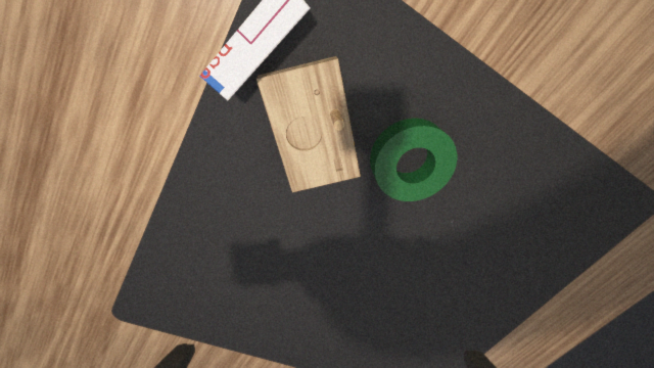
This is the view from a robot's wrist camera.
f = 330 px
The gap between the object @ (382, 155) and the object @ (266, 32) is 0.105 m.
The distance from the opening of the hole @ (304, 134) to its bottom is 0.004 m.
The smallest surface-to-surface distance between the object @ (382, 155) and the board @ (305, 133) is 0.011 m.
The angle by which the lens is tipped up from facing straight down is 30°.
